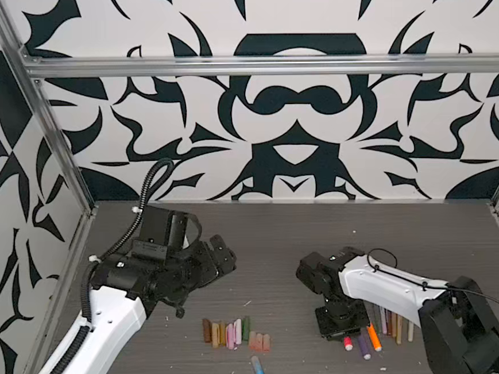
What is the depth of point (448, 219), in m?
1.243
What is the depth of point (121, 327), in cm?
50.4
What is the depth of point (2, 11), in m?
0.855
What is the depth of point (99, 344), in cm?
47.3
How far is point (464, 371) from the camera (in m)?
0.548
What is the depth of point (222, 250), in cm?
71.8
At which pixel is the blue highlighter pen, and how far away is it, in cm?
(258, 368), 90.6 cm
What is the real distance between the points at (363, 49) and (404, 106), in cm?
18.5
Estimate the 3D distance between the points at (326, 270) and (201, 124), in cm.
56.4
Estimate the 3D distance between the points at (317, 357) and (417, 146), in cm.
61.7
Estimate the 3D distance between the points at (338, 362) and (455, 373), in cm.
39.4
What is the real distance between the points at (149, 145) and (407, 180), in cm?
71.2
